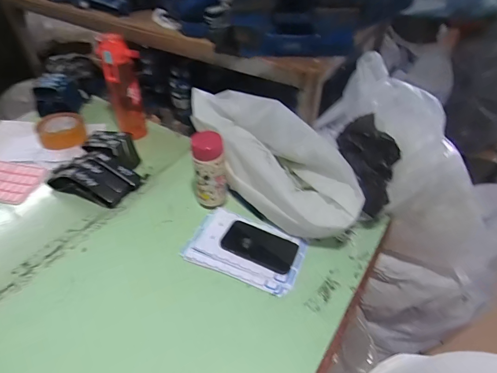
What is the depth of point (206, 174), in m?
0.664
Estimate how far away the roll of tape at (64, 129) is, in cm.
91.7
